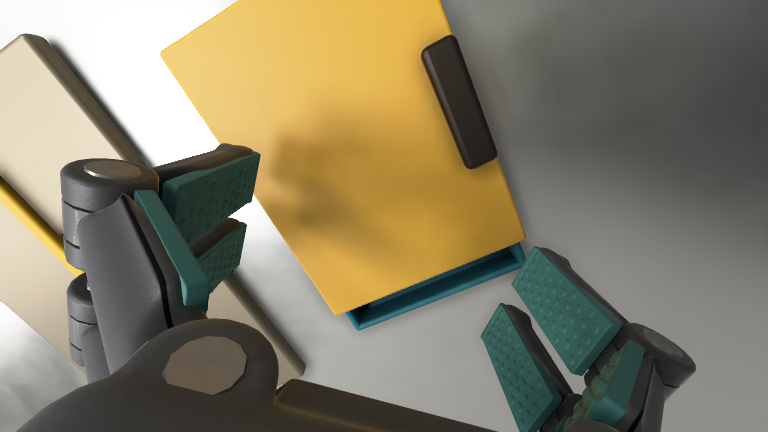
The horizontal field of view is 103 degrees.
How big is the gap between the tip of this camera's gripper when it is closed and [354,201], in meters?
0.028

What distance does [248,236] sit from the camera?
0.173 m

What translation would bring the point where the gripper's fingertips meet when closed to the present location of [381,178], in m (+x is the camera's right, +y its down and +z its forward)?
(-0.001, -0.033, 0.006)

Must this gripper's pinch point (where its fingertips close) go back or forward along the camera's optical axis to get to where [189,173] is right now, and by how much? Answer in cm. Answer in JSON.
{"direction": "back", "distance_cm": 4.9}

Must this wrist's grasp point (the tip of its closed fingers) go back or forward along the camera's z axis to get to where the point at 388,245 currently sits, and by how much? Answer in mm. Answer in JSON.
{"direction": "forward", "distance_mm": 18}

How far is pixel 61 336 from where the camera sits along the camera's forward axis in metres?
0.188

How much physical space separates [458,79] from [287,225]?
9.6 cm

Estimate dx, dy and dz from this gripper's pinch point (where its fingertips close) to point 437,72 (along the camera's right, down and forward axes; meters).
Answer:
(0.020, -0.068, -0.017)

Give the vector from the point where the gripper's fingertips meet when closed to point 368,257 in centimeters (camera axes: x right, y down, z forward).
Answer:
(-0.7, 0.4, 2.1)

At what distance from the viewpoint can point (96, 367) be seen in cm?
6.5

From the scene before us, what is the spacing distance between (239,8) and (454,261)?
136mm

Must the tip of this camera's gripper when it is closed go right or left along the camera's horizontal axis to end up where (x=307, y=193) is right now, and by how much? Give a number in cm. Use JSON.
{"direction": "left", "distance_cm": 3.4}

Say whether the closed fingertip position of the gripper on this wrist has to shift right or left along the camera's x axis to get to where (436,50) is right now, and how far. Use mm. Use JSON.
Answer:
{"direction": "right", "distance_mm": 19}

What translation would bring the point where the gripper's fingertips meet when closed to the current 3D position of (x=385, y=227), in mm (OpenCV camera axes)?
(1, -11, 15)

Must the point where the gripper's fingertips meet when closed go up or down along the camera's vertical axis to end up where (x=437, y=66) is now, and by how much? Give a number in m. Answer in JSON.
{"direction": "up", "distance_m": 0.070}

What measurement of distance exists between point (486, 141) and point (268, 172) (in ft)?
0.304

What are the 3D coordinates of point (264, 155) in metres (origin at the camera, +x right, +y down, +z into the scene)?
(-0.051, -0.026, 0.132)

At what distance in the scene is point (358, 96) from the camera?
122 millimetres

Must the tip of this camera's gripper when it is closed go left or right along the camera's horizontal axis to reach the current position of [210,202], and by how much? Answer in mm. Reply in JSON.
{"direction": "left", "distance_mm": 49}

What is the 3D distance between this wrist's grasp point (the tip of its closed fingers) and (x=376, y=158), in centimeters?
4.1
